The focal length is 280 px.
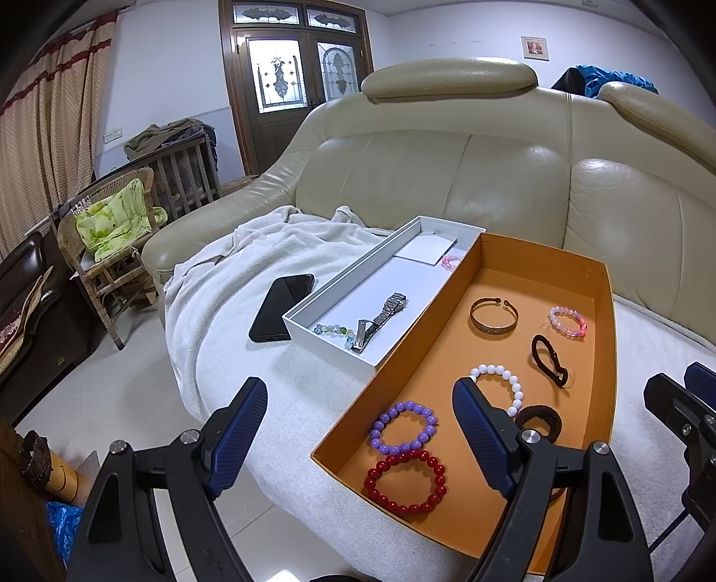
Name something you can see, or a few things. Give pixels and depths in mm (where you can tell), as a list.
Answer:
- watch (381, 320): 328 mm
- metal bangle (493, 316)
- black phone (282, 307)
- orange tray (602, 340)
- white bead bracelet (499, 387)
- white blanket (233, 278): 448 mm

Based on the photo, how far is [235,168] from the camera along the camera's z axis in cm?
225.3

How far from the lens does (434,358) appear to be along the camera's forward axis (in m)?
0.28

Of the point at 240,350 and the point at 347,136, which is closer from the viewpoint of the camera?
the point at 240,350

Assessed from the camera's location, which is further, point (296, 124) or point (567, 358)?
point (296, 124)

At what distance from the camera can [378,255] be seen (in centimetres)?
42.4

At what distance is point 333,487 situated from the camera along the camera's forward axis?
20.3 centimetres

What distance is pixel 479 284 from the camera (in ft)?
1.18

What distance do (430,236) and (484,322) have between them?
9.39 inches

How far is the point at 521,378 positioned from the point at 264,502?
26.86 inches

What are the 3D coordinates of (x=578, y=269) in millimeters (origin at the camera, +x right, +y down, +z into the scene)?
(302, -52, 283)

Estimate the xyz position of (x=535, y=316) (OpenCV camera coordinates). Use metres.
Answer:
(0.219, 0.011, 0.289)

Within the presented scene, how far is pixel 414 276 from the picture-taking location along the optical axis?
401mm

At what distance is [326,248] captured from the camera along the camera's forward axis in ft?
1.66

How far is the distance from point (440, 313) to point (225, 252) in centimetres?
48.6

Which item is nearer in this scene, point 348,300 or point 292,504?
point 292,504

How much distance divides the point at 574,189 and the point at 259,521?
103.0cm

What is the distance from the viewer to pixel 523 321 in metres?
0.29
